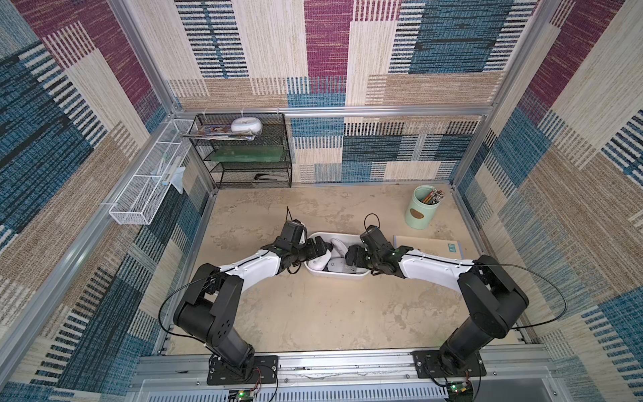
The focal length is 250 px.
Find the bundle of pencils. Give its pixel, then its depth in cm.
(435, 196), 94.0 cm
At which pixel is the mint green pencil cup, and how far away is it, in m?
(419, 214), 0.994 m
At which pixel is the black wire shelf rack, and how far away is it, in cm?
(231, 167), 117.1 cm
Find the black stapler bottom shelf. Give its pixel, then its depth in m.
(268, 177), 1.112 m
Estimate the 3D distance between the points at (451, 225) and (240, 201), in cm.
93.5
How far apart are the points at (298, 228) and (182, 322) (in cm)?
37.0
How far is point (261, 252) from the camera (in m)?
0.649
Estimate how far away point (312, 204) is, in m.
1.151
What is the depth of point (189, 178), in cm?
108.6
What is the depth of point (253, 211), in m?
1.139
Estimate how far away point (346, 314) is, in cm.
85.0
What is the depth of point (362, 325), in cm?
82.9
